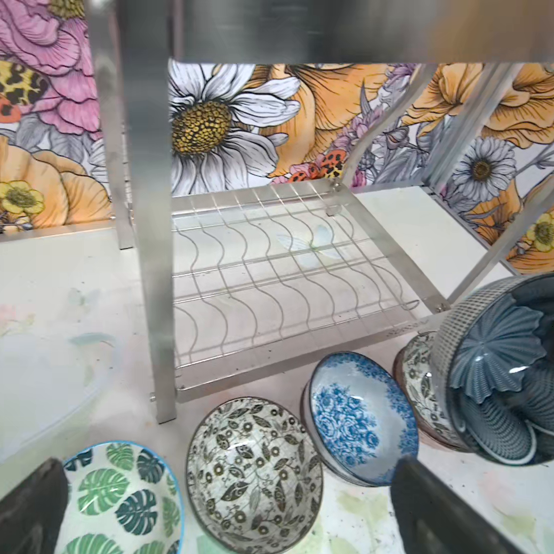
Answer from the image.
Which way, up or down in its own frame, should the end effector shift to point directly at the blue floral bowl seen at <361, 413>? Down.
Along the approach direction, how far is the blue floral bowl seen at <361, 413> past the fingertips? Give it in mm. About 210 mm.
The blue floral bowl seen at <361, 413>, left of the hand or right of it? Right.
